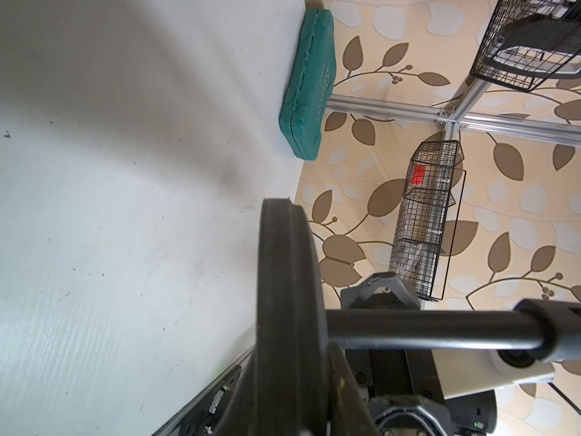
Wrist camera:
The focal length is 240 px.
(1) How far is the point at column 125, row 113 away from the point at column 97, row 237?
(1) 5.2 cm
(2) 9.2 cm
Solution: 2
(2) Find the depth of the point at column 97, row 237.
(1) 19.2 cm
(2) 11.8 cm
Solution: 1
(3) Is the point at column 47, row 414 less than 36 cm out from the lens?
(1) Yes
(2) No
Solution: 1
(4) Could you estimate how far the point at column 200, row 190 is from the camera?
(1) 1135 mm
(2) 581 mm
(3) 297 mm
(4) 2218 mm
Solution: 3
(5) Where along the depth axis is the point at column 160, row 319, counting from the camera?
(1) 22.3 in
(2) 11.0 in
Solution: 2
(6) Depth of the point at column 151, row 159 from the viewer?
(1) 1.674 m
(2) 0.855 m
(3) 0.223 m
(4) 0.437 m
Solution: 3
